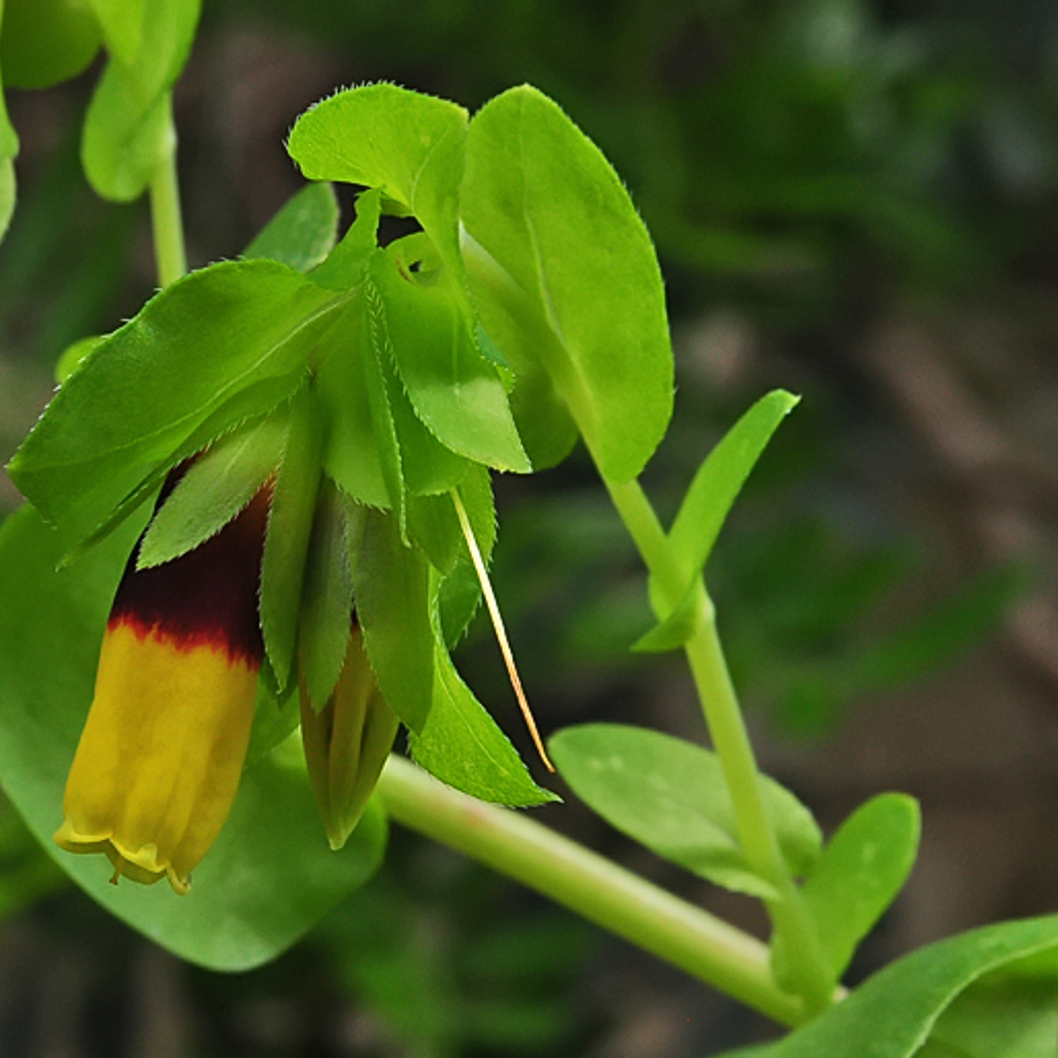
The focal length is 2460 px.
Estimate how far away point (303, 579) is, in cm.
11.8
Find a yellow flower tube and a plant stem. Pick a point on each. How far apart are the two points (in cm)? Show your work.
Yellow flower tube: pixel (169, 709), depth ≈ 11.4 cm
Plant stem: pixel (729, 744), depth ≈ 14.0 cm
Difference across the image ≈ 2.9 cm
Depth difference = 14.0 − 11.4 = 2.6 cm
Distance = √(difference across the image² + depth difference²) = √(2.9² + 2.6²) = 3.9 cm
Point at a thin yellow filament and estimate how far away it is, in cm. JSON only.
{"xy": [499, 626], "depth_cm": 11.3}
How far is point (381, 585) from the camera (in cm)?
11.5
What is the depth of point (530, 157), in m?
0.118
